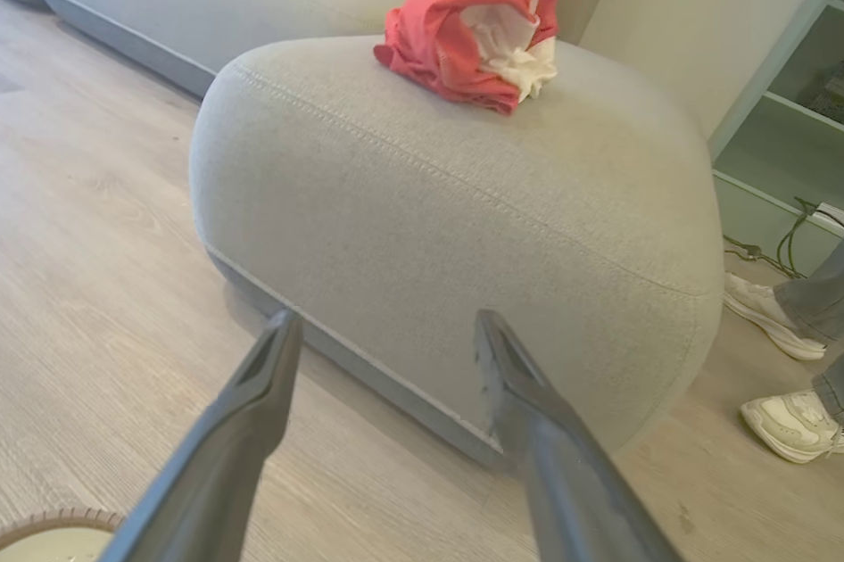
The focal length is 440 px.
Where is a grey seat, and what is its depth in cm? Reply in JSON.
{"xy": [457, 223], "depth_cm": 37.1}
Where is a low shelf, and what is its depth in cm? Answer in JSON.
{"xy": [840, 133], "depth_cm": 120.3}
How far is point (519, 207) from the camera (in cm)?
35.6
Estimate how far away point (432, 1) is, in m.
0.358
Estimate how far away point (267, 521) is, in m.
0.443
